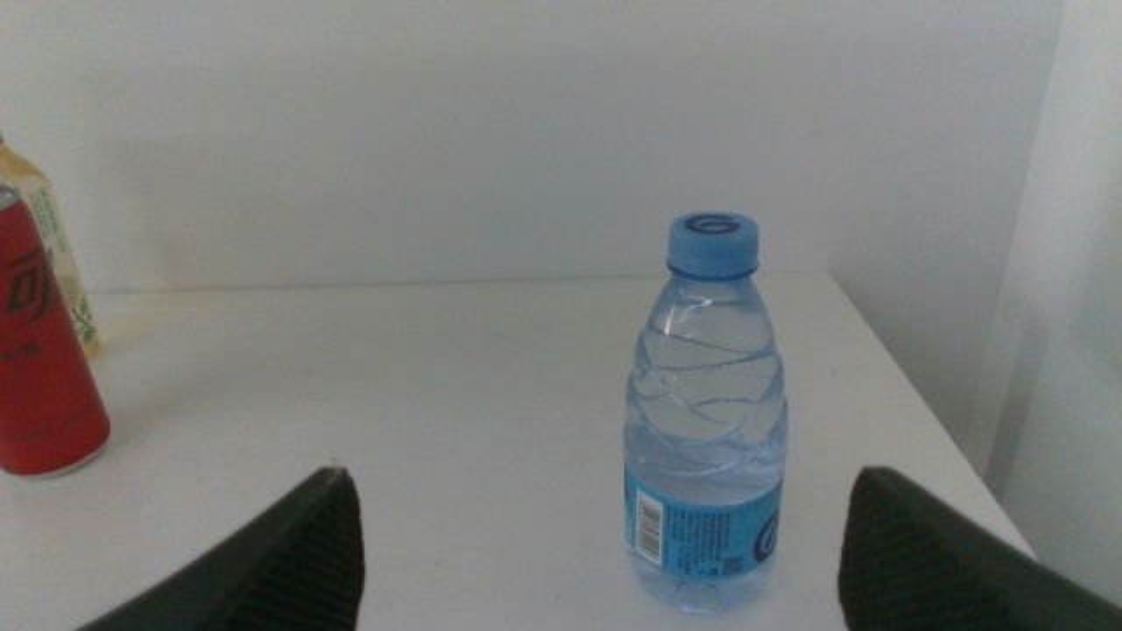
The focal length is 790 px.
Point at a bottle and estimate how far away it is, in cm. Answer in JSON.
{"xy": [707, 400], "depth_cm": 27.9}
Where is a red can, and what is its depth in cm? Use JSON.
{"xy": [53, 411], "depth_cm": 42.2}
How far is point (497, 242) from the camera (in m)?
0.64
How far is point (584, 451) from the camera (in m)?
0.43
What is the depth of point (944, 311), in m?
0.65
